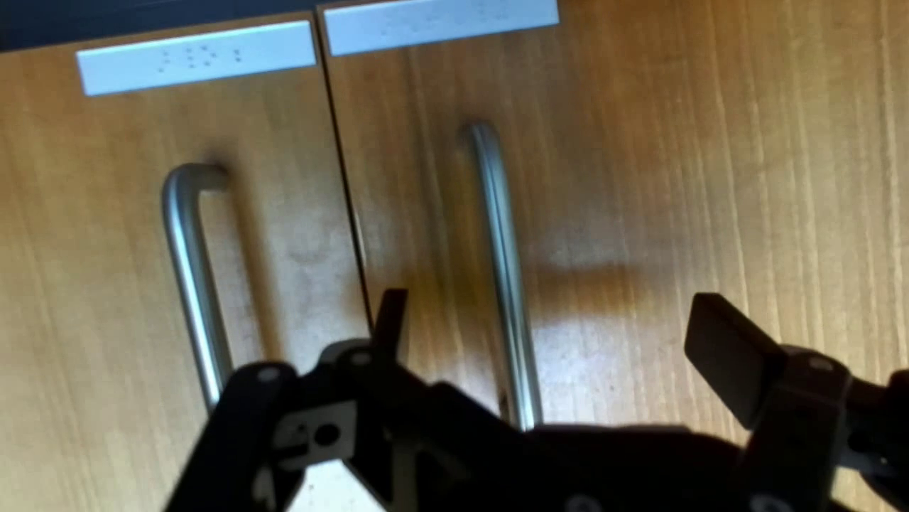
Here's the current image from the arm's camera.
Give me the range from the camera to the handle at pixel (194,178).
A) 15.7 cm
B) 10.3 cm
A
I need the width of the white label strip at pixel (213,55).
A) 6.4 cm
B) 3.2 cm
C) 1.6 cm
C
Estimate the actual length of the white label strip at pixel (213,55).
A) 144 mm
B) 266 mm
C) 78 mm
C
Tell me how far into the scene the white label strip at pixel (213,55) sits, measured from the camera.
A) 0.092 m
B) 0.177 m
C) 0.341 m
B
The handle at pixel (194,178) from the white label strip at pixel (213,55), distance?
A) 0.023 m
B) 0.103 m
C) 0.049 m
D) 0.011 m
C
